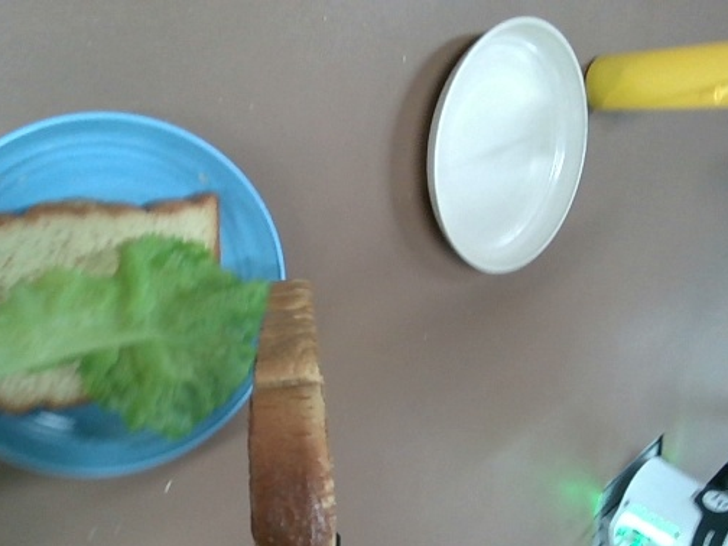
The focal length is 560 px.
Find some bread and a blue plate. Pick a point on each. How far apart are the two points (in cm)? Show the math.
Bread: at (292, 494), depth ≈ 12.0 cm
Blue plate: at (116, 158), depth ≈ 30.4 cm
Offset across the image ≈ 17.6 cm
Depth offset = 30.4 - 12.0 = 18.4 cm
Distance = √(offset across the image² + depth offset²) = √(17.6² + 18.4²) = 25.5 cm
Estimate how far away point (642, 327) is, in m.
0.790
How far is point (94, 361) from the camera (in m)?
0.299
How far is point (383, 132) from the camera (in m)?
0.416
